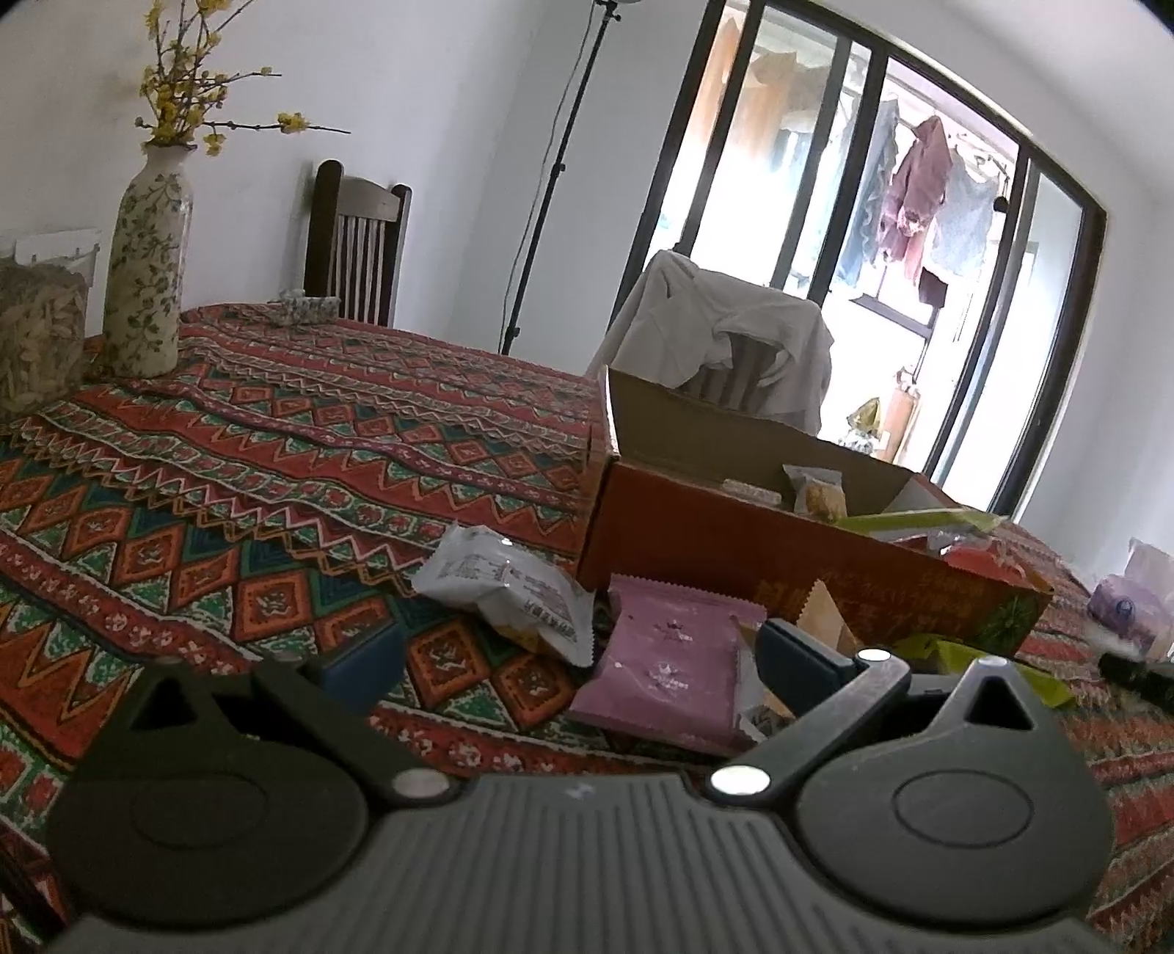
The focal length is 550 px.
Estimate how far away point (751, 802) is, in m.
0.056
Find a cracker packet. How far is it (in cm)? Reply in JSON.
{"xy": [478, 571], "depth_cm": 21.1}
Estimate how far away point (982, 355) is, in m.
2.022
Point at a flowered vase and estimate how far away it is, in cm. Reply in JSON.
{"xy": [148, 249], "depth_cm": 29.2}
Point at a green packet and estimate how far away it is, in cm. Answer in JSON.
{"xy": [952, 657], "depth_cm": 22.9}
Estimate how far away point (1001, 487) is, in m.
2.297
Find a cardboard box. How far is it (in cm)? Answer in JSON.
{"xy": [666, 521], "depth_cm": 24.7}
